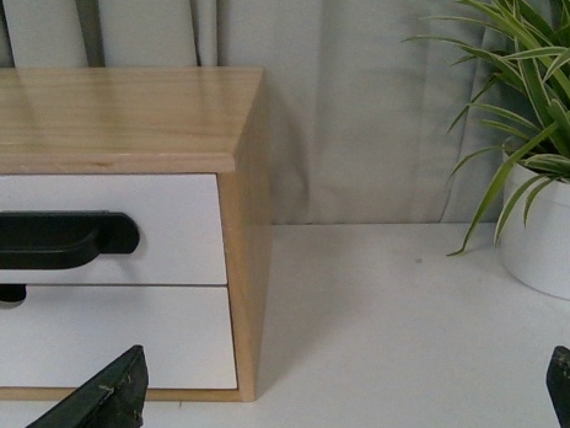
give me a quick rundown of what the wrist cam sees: A small wooden cabinet with white drawer fronts and black handles sits on a white surface at the left, with a leafy green plant in a white pot at the right. A light grey curtain hangs behind them. Dark gripper fingertips show at the bottom left and right edges.
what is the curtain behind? the wooden cabinet and the plant
Give me the range from the camera to point (x=386, y=202). (Unit: cm) Return JSON. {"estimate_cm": 64.8}
depth of point (x=198, y=22)
(Unit: cm) Return JSON. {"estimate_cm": 52.6}
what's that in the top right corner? It's a green leafy plant in a white pot.
Is the camera closer to the drawer at (x=167, y=199) than to point (x=456, y=422)? Return JSON. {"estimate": true}
